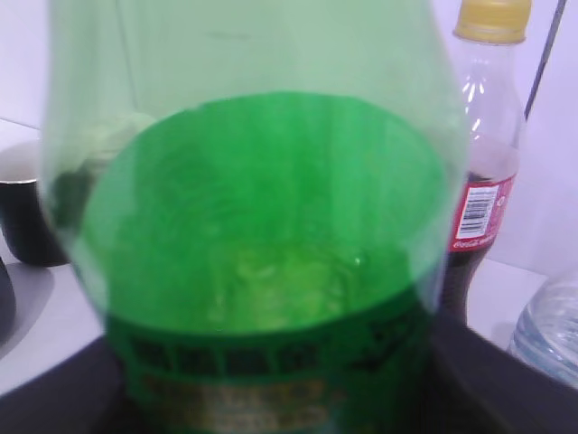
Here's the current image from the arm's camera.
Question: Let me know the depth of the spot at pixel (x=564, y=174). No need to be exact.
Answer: 0.32 meters

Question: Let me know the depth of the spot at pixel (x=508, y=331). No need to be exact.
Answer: 0.30 meters

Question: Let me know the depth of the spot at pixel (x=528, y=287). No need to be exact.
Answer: 0.33 meters

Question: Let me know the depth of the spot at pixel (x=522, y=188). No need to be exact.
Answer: 0.34 meters

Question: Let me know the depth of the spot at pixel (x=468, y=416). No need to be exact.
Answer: 0.06 meters

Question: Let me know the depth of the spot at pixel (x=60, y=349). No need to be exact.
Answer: 0.31 meters

